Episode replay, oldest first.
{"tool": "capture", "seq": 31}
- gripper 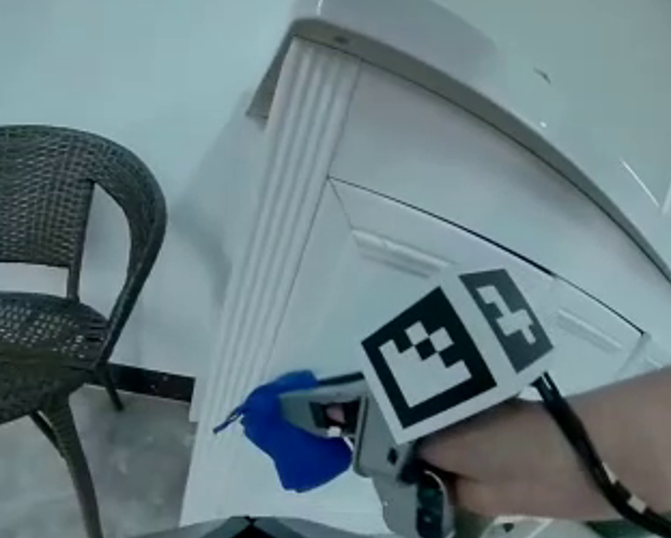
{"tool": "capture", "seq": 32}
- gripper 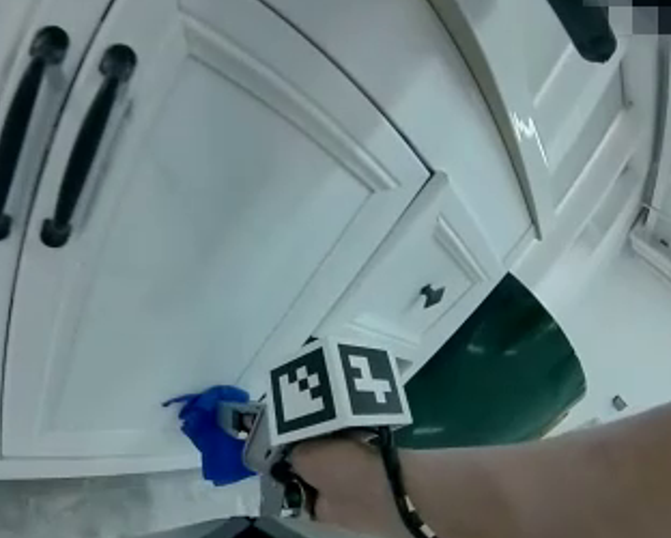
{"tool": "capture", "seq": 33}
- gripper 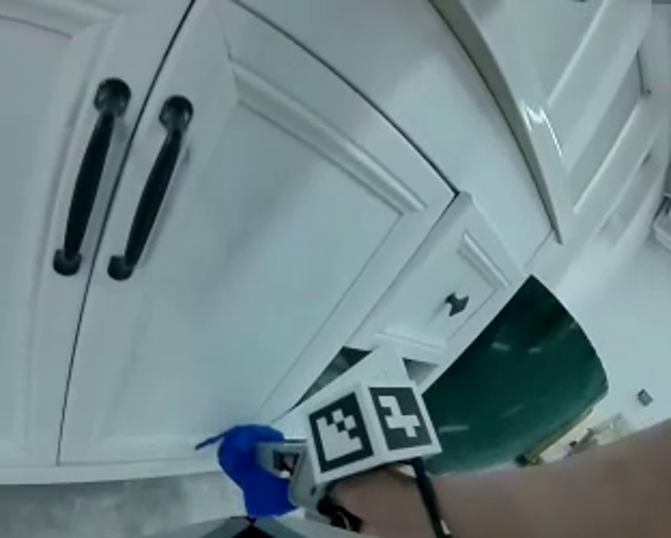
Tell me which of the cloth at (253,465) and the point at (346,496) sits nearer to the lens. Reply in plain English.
The point at (346,496) is nearer.
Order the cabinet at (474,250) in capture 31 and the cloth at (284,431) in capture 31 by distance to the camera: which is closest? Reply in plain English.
Looks like the cloth.
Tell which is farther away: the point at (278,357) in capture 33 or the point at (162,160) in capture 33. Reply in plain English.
It would be the point at (278,357) in capture 33.
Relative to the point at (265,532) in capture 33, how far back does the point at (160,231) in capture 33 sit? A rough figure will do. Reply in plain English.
5 in farther.
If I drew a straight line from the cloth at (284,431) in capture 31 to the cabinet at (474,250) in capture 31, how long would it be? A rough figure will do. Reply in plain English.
Looks like 10 in.
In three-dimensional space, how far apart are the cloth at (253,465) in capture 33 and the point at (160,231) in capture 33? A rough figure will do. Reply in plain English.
12 in or so.
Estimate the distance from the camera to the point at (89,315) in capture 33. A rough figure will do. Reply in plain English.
I'd say 8 in.
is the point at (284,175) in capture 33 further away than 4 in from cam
Yep
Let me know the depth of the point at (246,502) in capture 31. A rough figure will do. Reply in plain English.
It's 14 in away.
